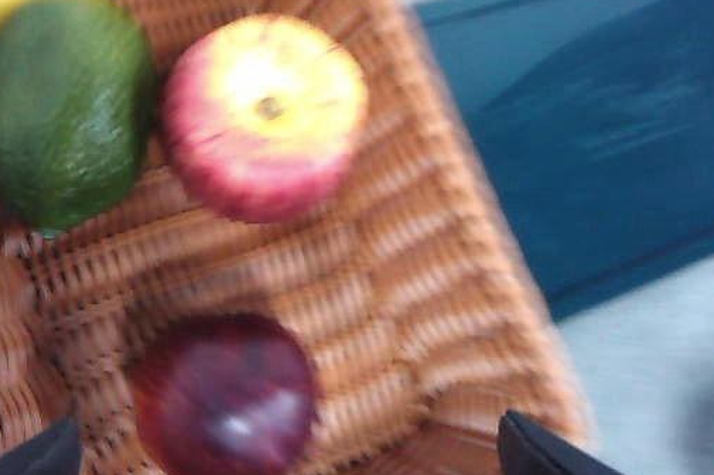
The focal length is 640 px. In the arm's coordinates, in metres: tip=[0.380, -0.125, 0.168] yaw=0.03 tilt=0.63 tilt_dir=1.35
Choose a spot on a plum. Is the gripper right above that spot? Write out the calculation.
Plum: at (228, 397)
Spot straight below the gripper: (253, 437)
Error right in the picture ≈ -0.008 m
Error up in the picture ≈ 0.012 m
Picture right, in the arm's axes = (cos(yaw), sin(yaw)) = (cos(0.03), sin(0.03)) = (1.000, 0.030)
Picture up, in the arm's axes = (-sin(yaw), cos(yaw)) = (-0.030, 1.000)
Move = error right · picture right + error up · picture up = -0.008 · (1.000, 0.030) + 0.012 · (-0.030, 1.000) = (-0.008, 0.012) m
New position = tip + move = (0.380, -0.125) + (-0.008, 0.012) = (0.372, -0.113) m
Distance to move = √((-0.008)² + 0.012²) = 0.014 m
Lined up (within 0.02 m)? 0.014 < 0.02, so yes
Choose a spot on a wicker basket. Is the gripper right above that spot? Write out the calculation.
Wicker basket: at (423, 294)
Spot straight below the gripper: (253, 437)
Error right in the picture ≈ 0.072 m
Error up in the picture ≈ 0.055 m
Picture right, in the arm's axes = (cos(yaw), sin(yaw)) = (cos(0.03), sin(0.03)) = (1.000, 0.030)
Picture up, in the arm's axes = (-sin(yaw), cos(yaw)) = (-0.030, 1.000)
Move = error right · picture right + error up · picture up = 0.072 · (1.000, 0.030) + 0.055 · (-0.030, 1.000) = (0.070, 0.057) m
New position = tip + move = (0.380, -0.125) + (0.070, 0.057) = (0.450, -0.068) m
Distance to move = √(0.070² + 0.057²) = 0.090 m
Lined up (within 0.02 m)? 0.090 ≥ 0.02, so no
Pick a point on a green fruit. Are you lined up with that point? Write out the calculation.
Green fruit: at (62, 109)
Spot straight below the gripper: (253, 437)
Error right in the picture ≈ -0.062 m
Error up in the picture ≈ 0.103 m
Picture right, in the arm's axes = (cos(yaw), sin(yaw)) = (cos(0.03), sin(0.03)) = (1.000, 0.030)
Picture up, in the arm's axes = (-sin(yaw), cos(yaw)) = (-0.030, 1.000)
Move = error right · picture right + error up · picture up = -0.062 · (1.000, 0.030) + 0.103 · (-0.030, 1.000) = (-0.065, 0.101) m
New position = tip + move = (0.380, -0.125) + (-0.065, 0.101) = (0.315, -0.024) m
Distance to move = √((-0.065)² + 0.101²) = 0.120 m
Lined up (within 0.02 m)? 0.120 ≥ 0.02, so no
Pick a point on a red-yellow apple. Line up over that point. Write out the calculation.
Red-yellow apple: at (265, 115)
Spot straight below the gripper: (253, 437)
Error right in the picture ≈ 0.002 m
Error up in the picture ≈ 0.102 m
Picture right, in the arm's axes = (cos(yaw), sin(yaw)) = (cos(0.03), sin(0.03)) = (1.000, 0.030)
Picture up, in the arm's axes = (-sin(yaw), cos(yaw)) = (-0.030, 1.000)
Move = error right · picture right + error up · picture up = 0.002 · (1.000, 0.030) + 0.102 · (-0.030, 1.000) = (-0.001, 0.102) m
New position = tip + move = (0.380, -0.125) + (-0.001, 0.102) = (0.379, -0.023) m
Distance to move = √((-0.001)² + 0.102²) = 0.102 m
Already lined up (within 0.02 m)? 0.102 ≥ 0.02, so no
